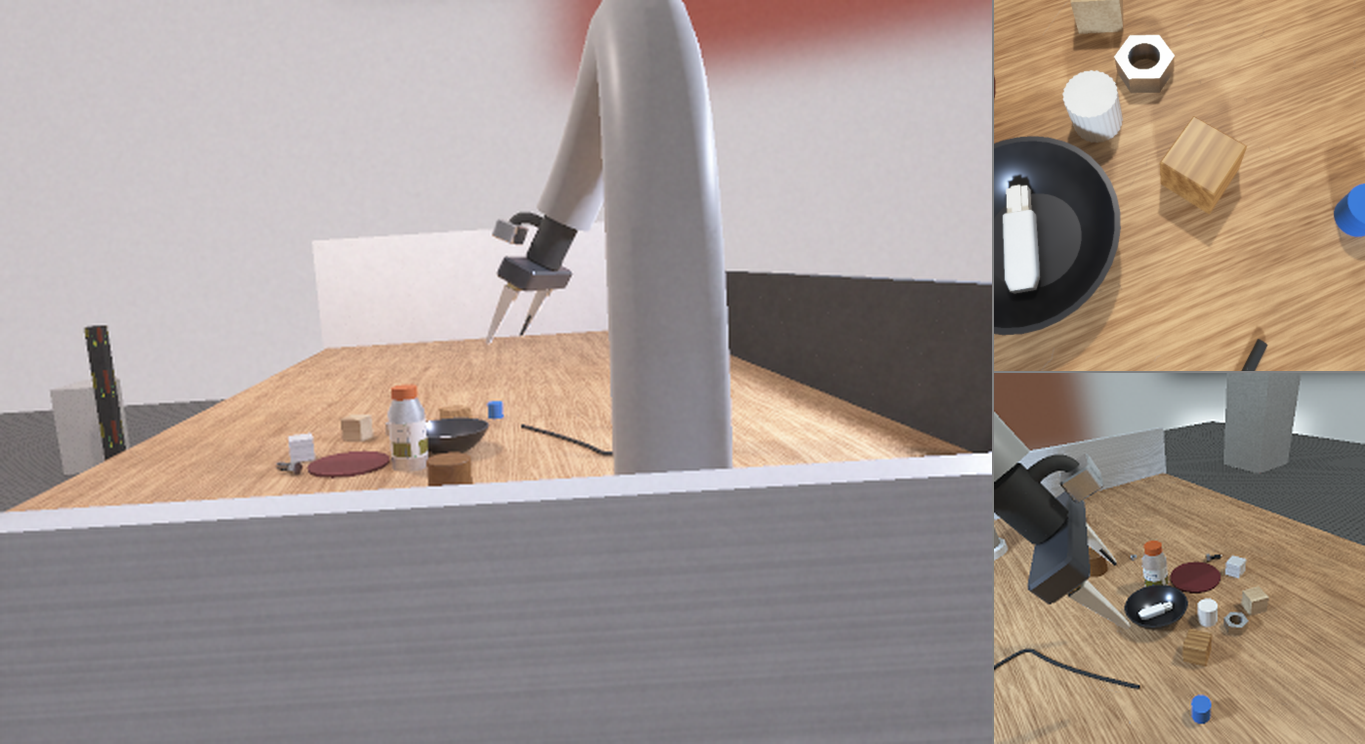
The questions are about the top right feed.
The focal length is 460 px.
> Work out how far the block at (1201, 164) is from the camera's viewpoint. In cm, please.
23.9
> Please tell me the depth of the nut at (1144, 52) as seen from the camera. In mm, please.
294
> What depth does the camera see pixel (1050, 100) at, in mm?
289
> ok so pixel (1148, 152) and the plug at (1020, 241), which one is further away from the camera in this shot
pixel (1148, 152)
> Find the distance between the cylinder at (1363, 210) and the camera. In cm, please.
24.4
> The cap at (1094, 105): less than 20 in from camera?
yep
